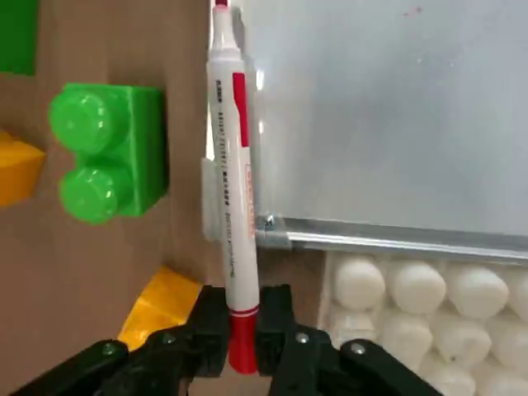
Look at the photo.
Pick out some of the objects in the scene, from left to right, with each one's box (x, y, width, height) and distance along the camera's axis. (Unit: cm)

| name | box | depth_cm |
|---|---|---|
| orange toy block | [0, 131, 45, 75] | 17.3 |
| green toy block | [49, 83, 119, 141] | 13.7 |
| orange toy block | [118, 266, 84, 84] | 18.7 |
| white egg tray | [318, 252, 210, 144] | 17.0 |

